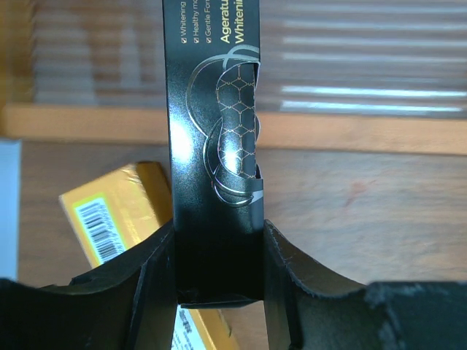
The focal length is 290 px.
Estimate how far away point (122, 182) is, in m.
0.151
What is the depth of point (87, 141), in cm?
17.8
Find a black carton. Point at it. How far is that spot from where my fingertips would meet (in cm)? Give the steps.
Where the fingertips would meet: pixel (222, 224), depth ~ 14.8 cm
Black carton: pixel (211, 36), depth ~ 11.5 cm
Forward = object depth - fingertip depth = 11.5 - 14.8 = -3.3 cm
Right of the fingertips ~ -0.3 cm
Down from the fingertips ~ -8.2 cm
Distance = sqrt(forward**2 + right**2 + down**2) = sqrt((-3.3)**2 + (-0.3)**2 + (-8.2)**2) = 8.8 cm
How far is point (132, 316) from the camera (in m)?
0.073
